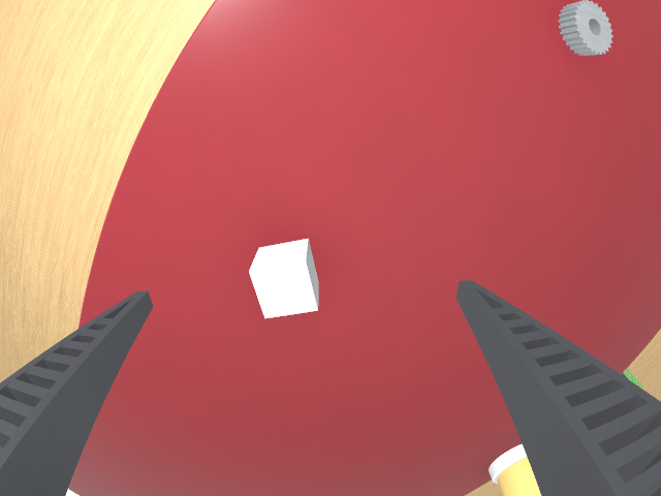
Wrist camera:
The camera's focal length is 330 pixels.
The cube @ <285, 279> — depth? Roughly 0.183 m from the viewpoint.
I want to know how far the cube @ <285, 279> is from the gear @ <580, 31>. 0.245 m
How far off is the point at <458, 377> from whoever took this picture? Close to 0.266 m.
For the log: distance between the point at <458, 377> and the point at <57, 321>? 1.764 m
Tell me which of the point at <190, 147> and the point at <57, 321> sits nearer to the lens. The point at <190, 147>, by the look of it.
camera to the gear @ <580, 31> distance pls It's 0.135 m away.
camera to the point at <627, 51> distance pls The camera is 0.149 m from the point at <627, 51>.
